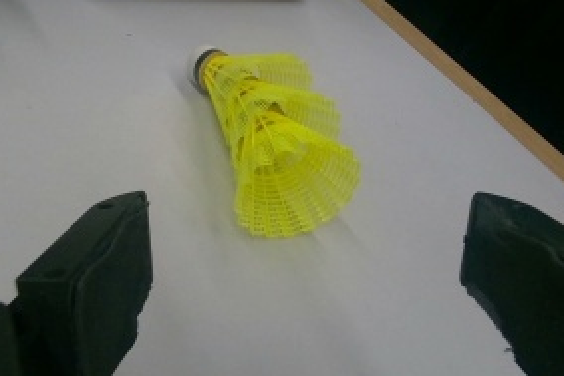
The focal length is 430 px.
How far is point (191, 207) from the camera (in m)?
0.220
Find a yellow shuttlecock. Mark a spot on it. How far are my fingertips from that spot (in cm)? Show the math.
Where the fingertips would meet: pixel (303, 222), depth ≈ 11.2 cm
Yellow shuttlecock: pixel (296, 170), depth ≈ 23.9 cm
Forward = object depth - fingertip depth = 23.9 - 11.2 = 12.7 cm
Right of the fingertips ≈ 0.7 cm
Down from the fingertips ≈ -1.9 cm
Total distance = √(forward² + right² + down²) = √(12.7² + 0.7² + (-1.9)²) = 12.9 cm
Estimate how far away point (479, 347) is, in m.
0.225
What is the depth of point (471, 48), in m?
1.380
